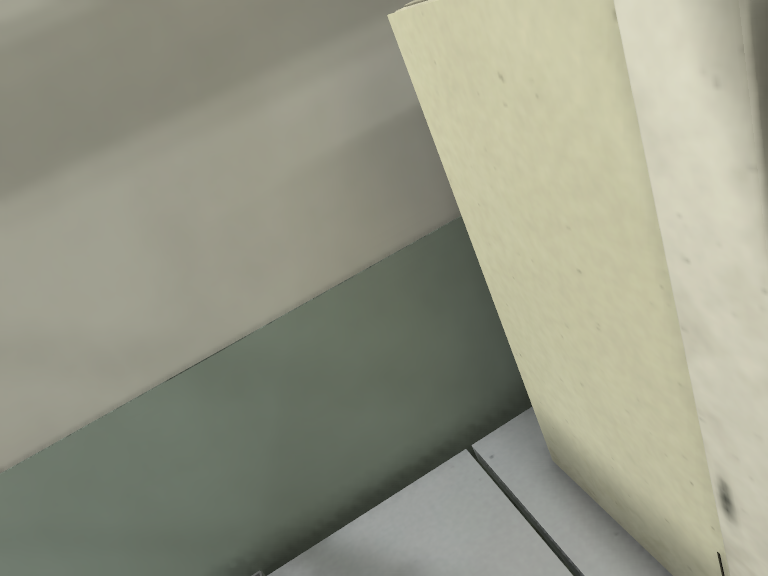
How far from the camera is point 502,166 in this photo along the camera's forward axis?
1.328 feet

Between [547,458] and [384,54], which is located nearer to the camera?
[384,54]

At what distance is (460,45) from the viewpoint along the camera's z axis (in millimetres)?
371

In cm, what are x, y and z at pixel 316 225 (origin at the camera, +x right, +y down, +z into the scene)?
(-7.0, -6.5, 60.7)

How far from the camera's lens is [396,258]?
0.648m

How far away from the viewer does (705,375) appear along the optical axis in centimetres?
28.0

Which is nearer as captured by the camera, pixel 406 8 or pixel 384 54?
pixel 406 8

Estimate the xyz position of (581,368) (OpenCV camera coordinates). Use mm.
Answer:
(156, 64, 460)

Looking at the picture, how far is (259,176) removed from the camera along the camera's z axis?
572 mm

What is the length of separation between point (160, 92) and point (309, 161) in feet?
0.485

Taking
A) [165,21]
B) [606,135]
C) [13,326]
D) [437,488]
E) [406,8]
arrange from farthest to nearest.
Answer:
1. [437,488]
2. [13,326]
3. [165,21]
4. [406,8]
5. [606,135]

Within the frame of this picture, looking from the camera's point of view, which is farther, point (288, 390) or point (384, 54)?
point (288, 390)

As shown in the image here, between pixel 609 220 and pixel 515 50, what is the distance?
10.7 centimetres

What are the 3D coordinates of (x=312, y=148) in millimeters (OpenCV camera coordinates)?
(-71, -139, 581)

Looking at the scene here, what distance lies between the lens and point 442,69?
0.411 m

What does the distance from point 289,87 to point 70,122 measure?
0.635 ft

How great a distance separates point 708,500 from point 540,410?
233mm

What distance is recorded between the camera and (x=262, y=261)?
0.600 m

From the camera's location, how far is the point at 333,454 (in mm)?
702

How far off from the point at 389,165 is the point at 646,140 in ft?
1.310

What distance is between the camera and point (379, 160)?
1.998 ft

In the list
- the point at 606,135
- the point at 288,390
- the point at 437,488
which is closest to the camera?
the point at 606,135

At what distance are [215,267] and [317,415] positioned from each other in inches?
8.38
